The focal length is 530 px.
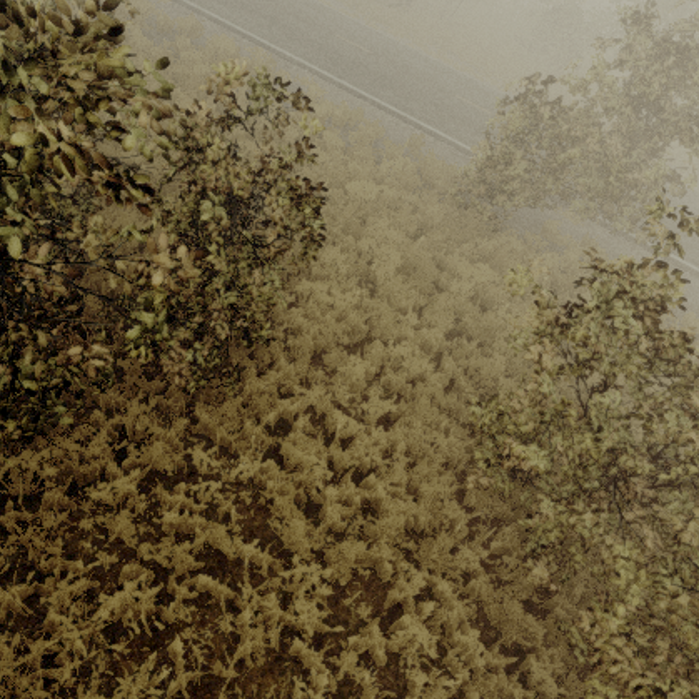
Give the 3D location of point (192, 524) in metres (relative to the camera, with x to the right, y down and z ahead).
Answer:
(-1.75, 1.92, 5.97)

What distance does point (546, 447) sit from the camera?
6.31 metres

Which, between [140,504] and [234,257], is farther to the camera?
[140,504]

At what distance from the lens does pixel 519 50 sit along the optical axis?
1079 inches

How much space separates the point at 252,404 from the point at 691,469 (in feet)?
16.2

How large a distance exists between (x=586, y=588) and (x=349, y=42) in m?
18.8

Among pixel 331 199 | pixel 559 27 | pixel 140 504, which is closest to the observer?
pixel 140 504

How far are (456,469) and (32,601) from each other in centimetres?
536

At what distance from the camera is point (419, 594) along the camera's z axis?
6.61 metres

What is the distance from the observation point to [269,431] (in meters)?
7.39

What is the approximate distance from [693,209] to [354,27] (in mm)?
14265

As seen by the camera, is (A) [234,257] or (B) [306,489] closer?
(A) [234,257]

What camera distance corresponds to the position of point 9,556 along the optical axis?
537 cm

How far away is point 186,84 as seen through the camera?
13.0 metres

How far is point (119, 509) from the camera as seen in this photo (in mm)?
6034

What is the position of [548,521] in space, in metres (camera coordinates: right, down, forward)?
(2.28, 1.97, 6.46)

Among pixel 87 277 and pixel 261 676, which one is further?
pixel 87 277

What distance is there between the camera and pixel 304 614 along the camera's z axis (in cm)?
573

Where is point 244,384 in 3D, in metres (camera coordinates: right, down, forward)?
(-1.48, 0.47, 7.43)

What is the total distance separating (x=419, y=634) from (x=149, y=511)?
323 cm

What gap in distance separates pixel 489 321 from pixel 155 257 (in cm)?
757

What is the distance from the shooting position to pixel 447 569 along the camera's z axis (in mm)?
6597

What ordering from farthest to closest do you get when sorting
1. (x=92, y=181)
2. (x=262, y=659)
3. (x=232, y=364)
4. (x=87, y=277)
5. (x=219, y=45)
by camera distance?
(x=219, y=45)
(x=87, y=277)
(x=232, y=364)
(x=262, y=659)
(x=92, y=181)
